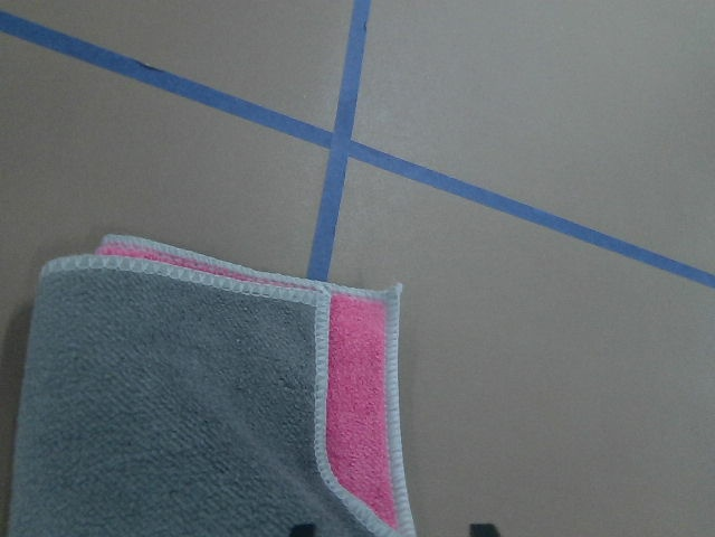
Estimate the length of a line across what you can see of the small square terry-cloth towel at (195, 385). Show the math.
True size ≈ 14.3 cm
Edge pixels: (24, 385), (398, 385)
Size in the image = 398 - 24 = 374 px
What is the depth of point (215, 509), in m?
0.171
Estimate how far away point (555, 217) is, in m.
0.314
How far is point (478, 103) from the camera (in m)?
0.318
